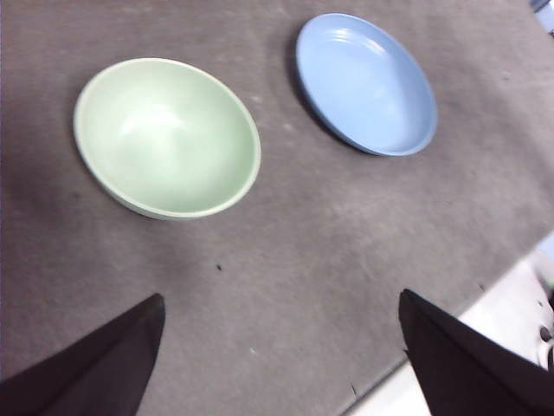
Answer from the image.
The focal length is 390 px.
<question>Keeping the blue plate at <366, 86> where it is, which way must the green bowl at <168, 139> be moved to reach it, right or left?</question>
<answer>Right.</answer>
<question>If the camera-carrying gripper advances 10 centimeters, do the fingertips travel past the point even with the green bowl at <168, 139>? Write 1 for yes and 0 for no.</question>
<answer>0</answer>
